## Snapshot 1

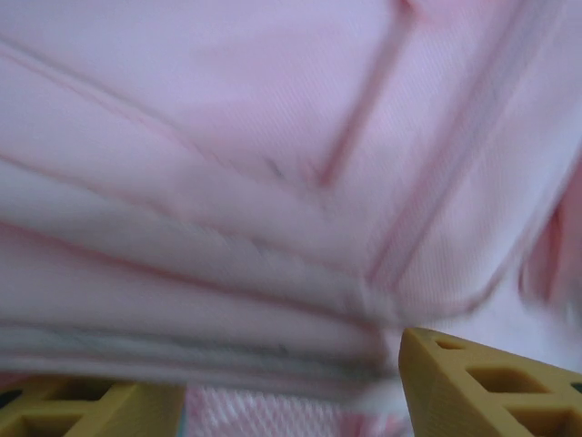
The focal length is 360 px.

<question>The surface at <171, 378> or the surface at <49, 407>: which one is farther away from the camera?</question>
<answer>The surface at <171, 378></answer>
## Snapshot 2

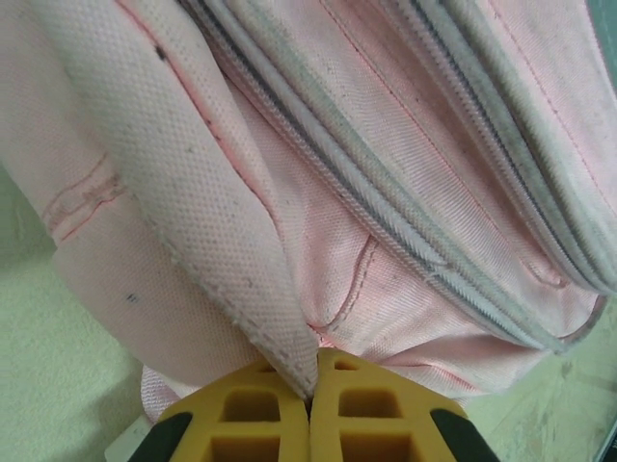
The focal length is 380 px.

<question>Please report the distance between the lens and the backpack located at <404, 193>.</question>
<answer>0.089 metres</answer>
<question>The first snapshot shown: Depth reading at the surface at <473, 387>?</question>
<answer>0.063 metres</answer>
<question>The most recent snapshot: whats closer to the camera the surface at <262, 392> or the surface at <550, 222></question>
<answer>The surface at <262, 392></answer>
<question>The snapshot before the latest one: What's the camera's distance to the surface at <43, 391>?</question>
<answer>0.065 metres</answer>
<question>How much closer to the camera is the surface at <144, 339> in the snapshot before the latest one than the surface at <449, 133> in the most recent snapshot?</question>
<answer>0.021 metres</answer>
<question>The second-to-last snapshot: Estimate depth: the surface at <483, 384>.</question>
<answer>0.073 metres</answer>
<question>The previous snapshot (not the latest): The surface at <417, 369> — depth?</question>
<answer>0.083 metres</answer>
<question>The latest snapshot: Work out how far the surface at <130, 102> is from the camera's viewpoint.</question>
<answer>0.059 metres</answer>
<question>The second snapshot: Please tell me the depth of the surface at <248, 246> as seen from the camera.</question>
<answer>0.068 metres</answer>
